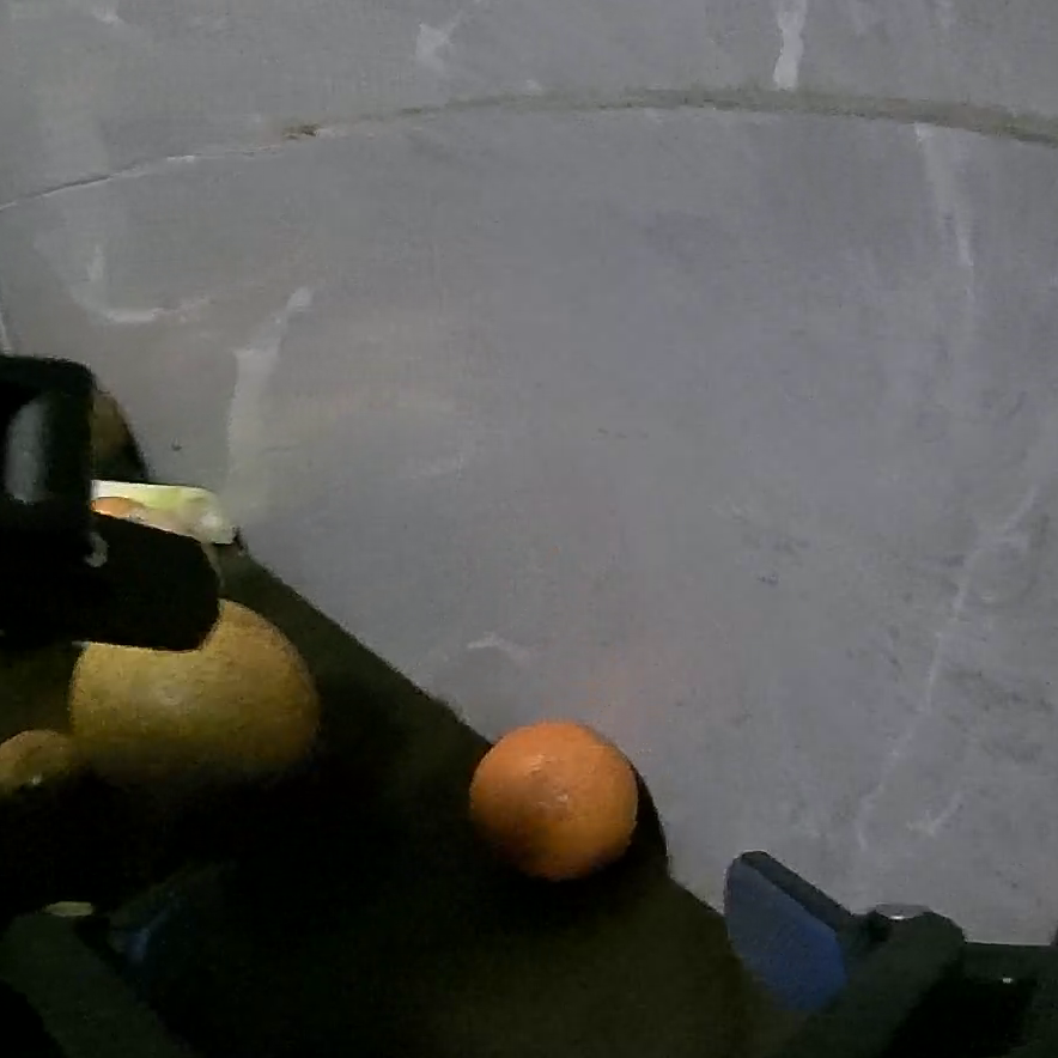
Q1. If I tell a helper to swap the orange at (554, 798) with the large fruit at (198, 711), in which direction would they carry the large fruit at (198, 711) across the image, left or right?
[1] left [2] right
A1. [2]

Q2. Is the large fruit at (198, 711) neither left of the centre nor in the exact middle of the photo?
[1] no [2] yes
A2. [1]

